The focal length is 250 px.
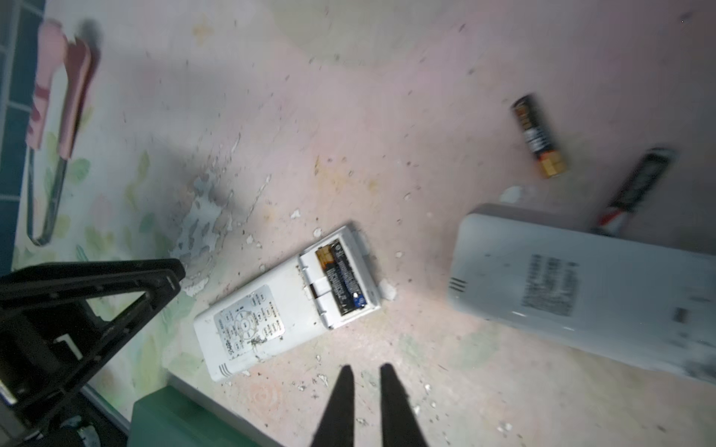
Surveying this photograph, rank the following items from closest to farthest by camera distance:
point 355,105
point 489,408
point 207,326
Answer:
point 489,408, point 355,105, point 207,326

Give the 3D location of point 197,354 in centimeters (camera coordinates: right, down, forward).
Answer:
(-15.4, 10.3, 23.2)

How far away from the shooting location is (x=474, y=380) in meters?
0.154

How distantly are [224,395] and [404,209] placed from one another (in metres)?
0.216

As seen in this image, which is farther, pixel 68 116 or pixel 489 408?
pixel 68 116

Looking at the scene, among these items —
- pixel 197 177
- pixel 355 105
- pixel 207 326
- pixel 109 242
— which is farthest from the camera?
pixel 109 242

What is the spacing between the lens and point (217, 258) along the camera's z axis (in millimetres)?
222

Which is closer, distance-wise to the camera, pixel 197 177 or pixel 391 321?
pixel 391 321

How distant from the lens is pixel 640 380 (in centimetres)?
12.8

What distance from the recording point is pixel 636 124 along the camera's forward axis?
0.127 meters

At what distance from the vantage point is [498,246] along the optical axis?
0.438ft

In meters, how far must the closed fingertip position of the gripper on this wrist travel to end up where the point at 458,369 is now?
0.091

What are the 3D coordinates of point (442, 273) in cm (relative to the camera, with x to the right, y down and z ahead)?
(4.9, 2.3, 15.9)

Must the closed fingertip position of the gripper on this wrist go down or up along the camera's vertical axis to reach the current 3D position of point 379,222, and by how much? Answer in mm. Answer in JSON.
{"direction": "up", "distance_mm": 58}

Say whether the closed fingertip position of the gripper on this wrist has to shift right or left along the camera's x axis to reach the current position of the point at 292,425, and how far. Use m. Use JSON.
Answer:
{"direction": "left", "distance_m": 0.056}

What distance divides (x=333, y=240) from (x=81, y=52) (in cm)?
35.7

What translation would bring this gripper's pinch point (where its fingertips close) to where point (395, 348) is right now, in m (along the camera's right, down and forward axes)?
(0.022, 0.021, 0.075)

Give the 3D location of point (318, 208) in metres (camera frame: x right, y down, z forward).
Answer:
(-0.034, -0.018, 0.188)

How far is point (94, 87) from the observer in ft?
0.919

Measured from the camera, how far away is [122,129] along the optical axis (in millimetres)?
264

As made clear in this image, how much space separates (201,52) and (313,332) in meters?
0.249

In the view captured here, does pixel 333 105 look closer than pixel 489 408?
No

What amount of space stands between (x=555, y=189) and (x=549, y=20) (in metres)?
0.088

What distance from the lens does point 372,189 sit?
0.174m

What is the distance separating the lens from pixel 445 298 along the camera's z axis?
15.9cm

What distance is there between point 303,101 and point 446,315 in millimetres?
175

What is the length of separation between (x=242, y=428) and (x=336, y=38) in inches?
11.86
